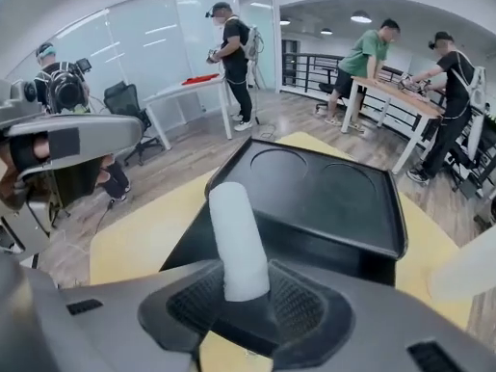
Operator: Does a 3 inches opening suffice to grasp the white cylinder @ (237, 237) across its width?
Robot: Yes
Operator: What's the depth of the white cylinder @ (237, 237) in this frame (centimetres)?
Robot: 10.8 centimetres
